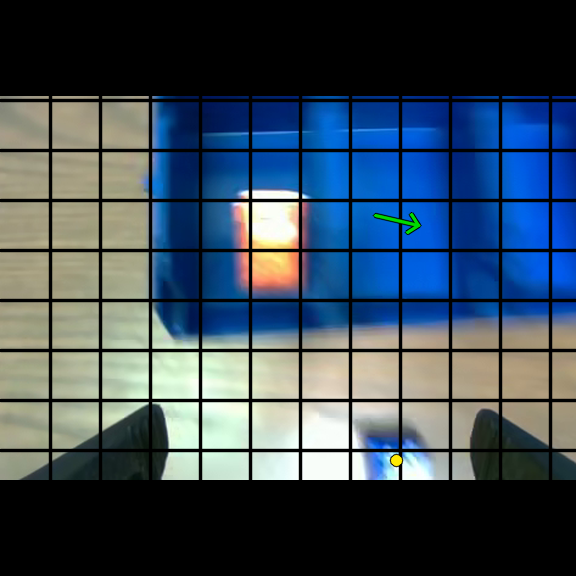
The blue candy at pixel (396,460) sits 7.2 inches from the gripper's fingertips.
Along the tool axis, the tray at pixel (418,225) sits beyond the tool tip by 8.6 inches.
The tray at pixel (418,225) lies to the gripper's right.
